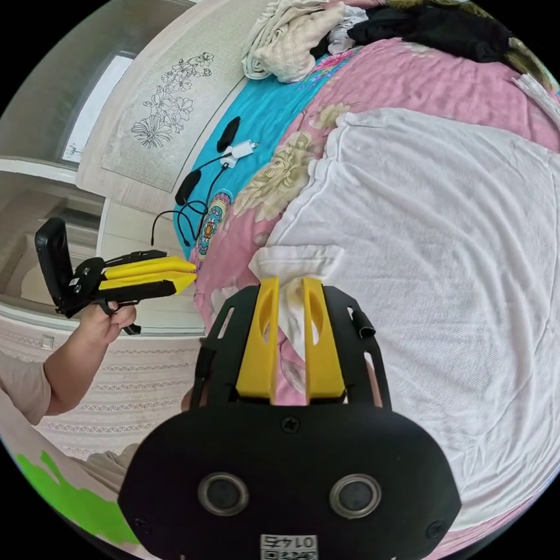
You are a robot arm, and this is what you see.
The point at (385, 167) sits 6.2in from the camera.
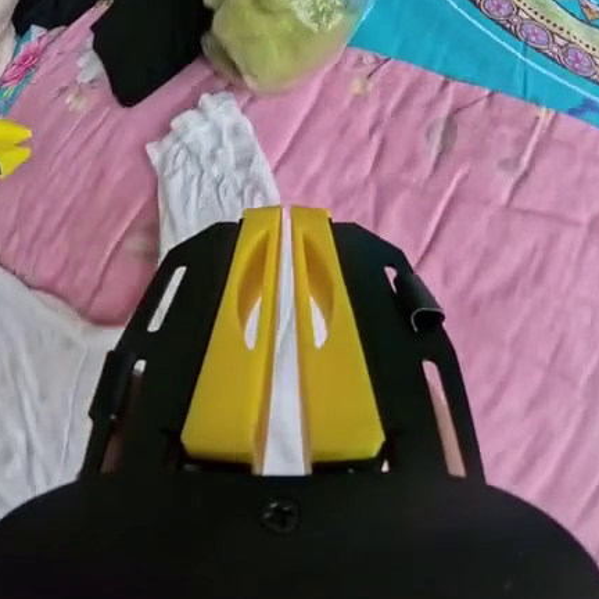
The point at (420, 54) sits 9.9in from the camera.
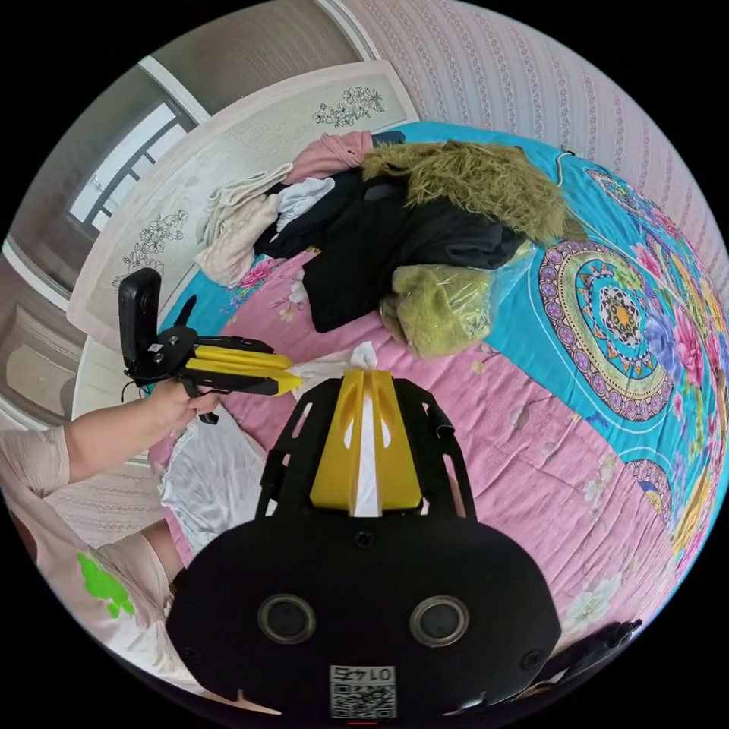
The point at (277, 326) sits 15.1in from the camera.
